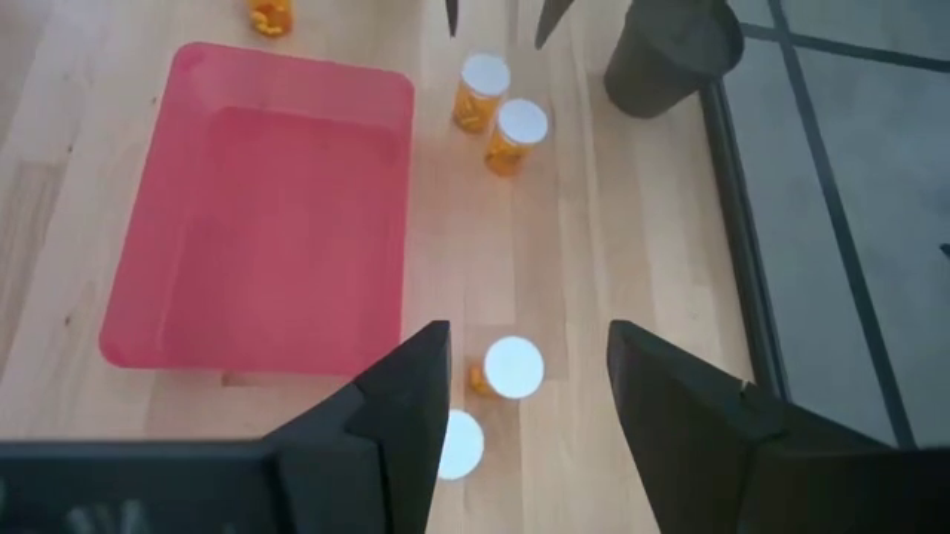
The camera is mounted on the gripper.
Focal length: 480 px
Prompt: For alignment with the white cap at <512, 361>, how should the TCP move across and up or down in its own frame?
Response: 1.8cm to the right and 13.4cm down

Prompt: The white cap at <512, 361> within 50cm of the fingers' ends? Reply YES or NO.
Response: YES

